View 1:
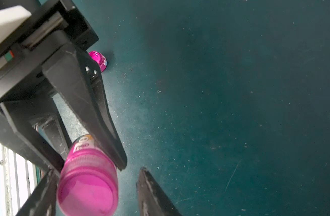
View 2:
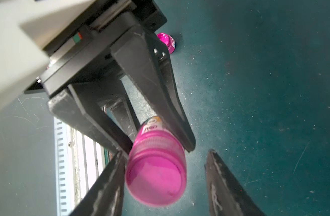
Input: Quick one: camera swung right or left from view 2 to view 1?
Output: right
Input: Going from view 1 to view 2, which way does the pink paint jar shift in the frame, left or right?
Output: right
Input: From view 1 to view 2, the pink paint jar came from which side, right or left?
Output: left
